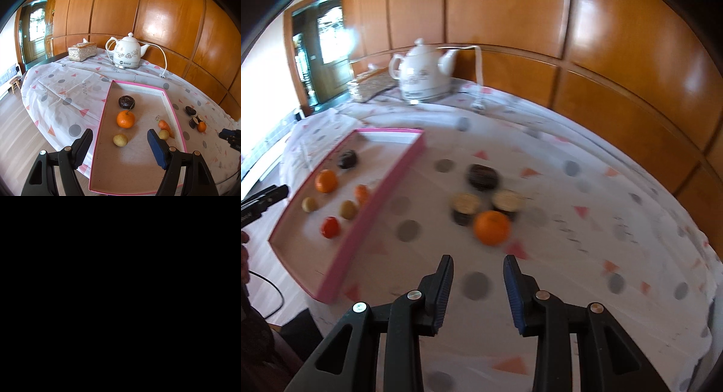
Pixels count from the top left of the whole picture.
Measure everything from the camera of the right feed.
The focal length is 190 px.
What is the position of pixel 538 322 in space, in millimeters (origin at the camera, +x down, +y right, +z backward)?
(46, 25, -63)

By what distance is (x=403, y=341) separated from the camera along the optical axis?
4.8 cm

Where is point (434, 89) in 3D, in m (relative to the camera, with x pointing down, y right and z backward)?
(-0.329, -0.119, -0.418)

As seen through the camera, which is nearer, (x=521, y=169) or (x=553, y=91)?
(x=521, y=169)

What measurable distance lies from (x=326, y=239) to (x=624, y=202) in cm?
47.8

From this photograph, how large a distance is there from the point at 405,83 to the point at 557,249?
52.8 centimetres

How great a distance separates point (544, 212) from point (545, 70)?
1.125 feet

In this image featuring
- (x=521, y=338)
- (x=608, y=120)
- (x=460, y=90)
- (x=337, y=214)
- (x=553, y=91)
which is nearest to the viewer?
(x=521, y=338)

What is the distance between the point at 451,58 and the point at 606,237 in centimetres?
52.4

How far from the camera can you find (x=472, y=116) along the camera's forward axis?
332mm

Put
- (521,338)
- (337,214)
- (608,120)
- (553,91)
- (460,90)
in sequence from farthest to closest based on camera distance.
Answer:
(460,90) > (553,91) > (608,120) > (337,214) > (521,338)

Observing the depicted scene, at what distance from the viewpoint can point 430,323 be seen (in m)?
0.06

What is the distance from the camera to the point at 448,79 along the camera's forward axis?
424mm

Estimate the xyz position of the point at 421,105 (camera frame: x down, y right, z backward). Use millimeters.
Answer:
(-280, -149, -418)

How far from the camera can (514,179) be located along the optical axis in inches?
10.89

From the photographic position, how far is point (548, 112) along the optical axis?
0.37 metres

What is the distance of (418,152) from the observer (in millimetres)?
294

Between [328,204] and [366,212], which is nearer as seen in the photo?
[366,212]

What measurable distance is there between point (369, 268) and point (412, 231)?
0.07 metres

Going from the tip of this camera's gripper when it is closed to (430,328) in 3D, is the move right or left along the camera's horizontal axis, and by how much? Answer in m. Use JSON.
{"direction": "left", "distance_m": 0.020}

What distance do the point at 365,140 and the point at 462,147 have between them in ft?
0.73

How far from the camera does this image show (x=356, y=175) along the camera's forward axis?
0.869ft

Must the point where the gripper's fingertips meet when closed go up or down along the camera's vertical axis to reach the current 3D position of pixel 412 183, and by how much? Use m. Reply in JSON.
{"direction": "up", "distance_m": 0.076}

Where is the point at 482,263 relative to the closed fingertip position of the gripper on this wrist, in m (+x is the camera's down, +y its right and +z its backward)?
(0.022, 0.004, -0.070)

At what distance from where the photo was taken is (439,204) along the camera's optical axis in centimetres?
24.1

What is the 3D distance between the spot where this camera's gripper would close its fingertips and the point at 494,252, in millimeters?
81
